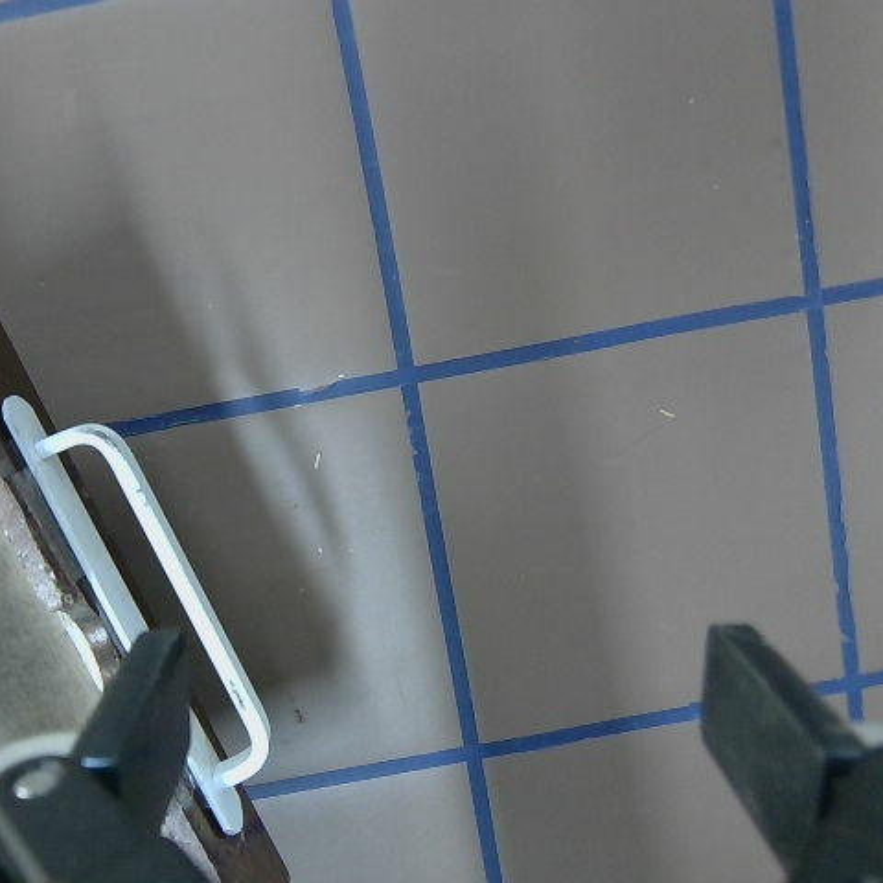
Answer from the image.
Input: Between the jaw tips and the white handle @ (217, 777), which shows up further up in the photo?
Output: the jaw tips
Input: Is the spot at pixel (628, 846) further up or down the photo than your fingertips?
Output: down
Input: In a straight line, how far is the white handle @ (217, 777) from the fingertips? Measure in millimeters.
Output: 252 millimeters
